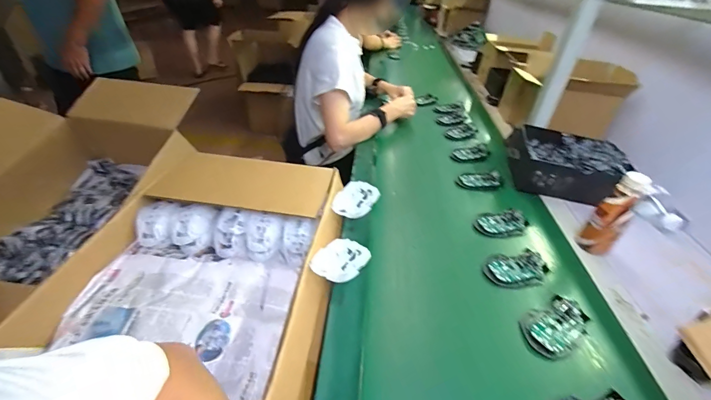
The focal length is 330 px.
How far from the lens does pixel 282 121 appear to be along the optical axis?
7.794 ft

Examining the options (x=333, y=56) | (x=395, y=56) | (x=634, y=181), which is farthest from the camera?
(x=395, y=56)

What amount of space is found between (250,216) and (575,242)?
0.643 metres

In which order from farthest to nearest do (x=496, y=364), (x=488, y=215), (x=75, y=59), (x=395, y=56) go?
(x=395, y=56), (x=75, y=59), (x=488, y=215), (x=496, y=364)

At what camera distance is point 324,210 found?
0.633 m

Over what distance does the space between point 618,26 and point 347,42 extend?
702 mm

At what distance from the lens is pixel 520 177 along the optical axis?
79.9 cm

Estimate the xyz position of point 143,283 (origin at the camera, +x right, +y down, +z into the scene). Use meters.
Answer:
(-0.355, 0.140, 0.552)

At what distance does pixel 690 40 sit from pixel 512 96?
0.413m

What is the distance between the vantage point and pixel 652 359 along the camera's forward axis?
0.475 m

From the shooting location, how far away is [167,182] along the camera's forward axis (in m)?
0.699

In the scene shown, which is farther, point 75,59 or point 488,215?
point 75,59

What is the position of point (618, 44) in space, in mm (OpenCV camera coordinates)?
(701, -414, 878)

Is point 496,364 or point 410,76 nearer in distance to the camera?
point 496,364

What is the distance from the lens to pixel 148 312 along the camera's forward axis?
0.502 meters

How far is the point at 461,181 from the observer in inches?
31.24

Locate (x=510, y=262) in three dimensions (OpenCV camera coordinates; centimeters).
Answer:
(27.6, 11.1, 58.6)

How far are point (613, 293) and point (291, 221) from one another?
578 mm

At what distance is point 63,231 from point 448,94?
2033 millimetres

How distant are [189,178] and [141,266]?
0.707ft

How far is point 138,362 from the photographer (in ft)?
0.904

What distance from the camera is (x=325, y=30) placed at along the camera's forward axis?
0.886m

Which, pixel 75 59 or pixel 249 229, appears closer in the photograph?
pixel 249 229
